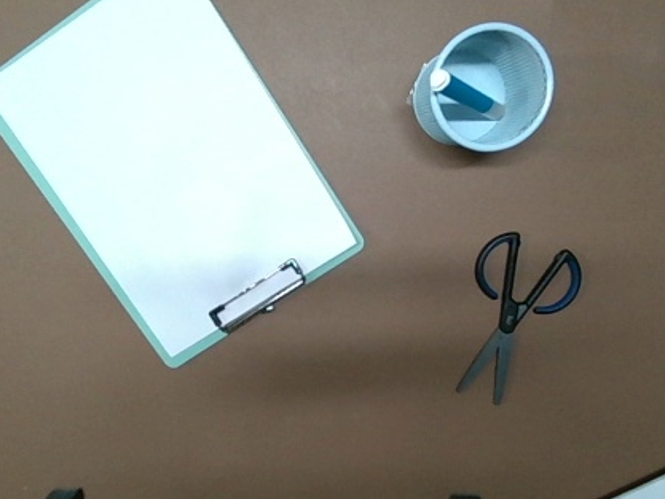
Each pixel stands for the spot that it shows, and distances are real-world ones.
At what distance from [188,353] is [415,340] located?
8.44 inches

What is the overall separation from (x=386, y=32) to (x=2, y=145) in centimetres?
35.7

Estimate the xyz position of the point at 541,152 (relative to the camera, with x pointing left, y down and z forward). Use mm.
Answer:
(-185, -86, 559)

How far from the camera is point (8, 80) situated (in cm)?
54.3

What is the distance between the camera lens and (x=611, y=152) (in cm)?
56.0

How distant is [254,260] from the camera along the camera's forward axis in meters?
0.57

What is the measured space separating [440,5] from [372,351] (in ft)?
1.03

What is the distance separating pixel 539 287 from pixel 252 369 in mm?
278

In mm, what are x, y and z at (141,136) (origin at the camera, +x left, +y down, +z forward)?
(171, -101, 551)

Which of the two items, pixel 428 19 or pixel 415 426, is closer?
pixel 428 19

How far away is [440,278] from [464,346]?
70mm

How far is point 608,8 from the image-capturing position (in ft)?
1.78

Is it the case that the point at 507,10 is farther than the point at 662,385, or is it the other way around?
the point at 662,385

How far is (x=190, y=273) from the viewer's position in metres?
0.57

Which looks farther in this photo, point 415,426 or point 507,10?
point 415,426

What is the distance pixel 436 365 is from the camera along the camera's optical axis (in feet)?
1.92

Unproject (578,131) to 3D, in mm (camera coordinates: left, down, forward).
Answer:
(-217, -104, 557)

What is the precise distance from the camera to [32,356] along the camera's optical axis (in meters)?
0.58

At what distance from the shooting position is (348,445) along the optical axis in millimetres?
594

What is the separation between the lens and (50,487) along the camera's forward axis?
59.6 cm

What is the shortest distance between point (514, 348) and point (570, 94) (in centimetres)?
23.3
